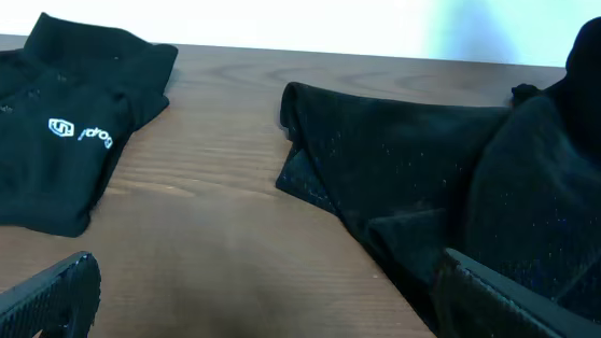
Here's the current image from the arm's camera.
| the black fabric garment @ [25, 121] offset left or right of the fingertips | 22 cm to the left |
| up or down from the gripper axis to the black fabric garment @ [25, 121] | down |
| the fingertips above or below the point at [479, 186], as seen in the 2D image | below |
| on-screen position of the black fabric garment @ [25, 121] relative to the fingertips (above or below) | above |
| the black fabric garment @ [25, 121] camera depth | 33 cm |
